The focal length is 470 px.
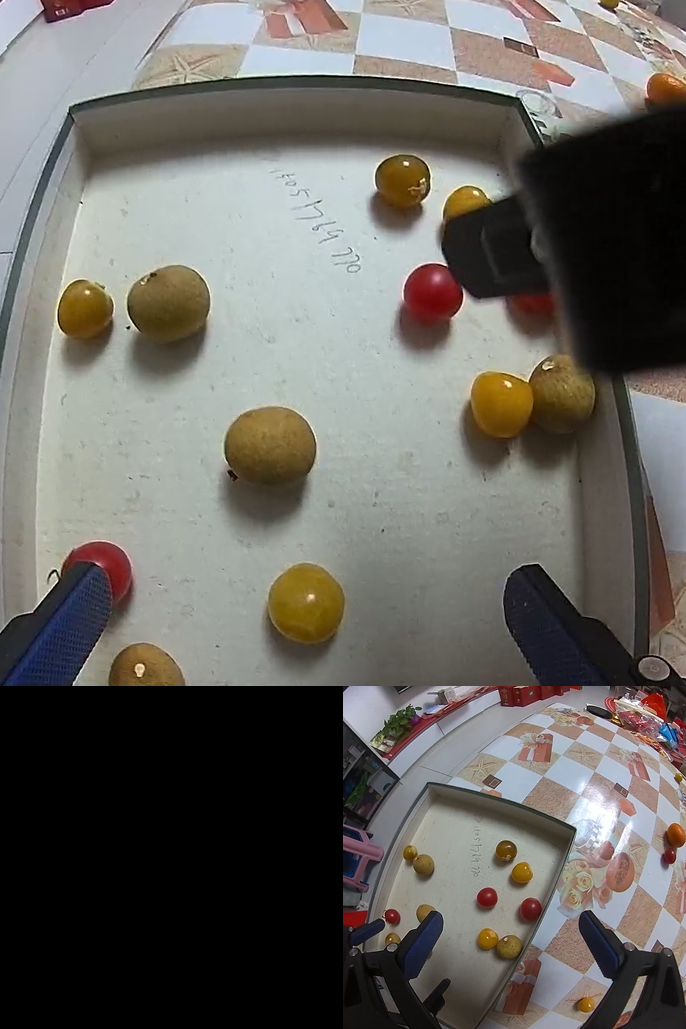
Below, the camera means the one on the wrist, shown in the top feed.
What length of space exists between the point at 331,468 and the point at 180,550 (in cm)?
5.6

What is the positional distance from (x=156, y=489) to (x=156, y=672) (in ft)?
0.199

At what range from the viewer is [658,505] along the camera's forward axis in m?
0.156

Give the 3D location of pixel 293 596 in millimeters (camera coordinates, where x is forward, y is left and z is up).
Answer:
(118, 13, -70)

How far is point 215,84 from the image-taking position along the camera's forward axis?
0.182 metres

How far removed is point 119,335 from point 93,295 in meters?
0.019

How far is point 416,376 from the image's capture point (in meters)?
0.165

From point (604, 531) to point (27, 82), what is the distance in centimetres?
176.2

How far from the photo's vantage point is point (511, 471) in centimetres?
15.5

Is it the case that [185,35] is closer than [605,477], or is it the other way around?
[605,477]

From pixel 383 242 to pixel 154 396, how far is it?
0.105m

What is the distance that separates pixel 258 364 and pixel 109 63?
1483 mm

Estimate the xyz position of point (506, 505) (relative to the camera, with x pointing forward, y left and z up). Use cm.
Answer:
(15.0, -5.8, -5.4)

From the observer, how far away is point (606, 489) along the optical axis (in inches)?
5.53

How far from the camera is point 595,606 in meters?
0.134

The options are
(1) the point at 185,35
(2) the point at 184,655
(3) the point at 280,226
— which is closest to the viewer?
(2) the point at 184,655

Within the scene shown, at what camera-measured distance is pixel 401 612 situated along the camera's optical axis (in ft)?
0.436

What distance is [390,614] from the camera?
13.2 centimetres

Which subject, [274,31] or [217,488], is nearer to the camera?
[217,488]

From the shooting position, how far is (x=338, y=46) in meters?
0.259

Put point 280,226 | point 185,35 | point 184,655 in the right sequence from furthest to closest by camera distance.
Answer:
point 185,35, point 280,226, point 184,655

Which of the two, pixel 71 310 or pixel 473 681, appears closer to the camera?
pixel 473 681

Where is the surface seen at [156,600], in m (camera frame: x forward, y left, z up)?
(0.128, 0.060, -0.082)
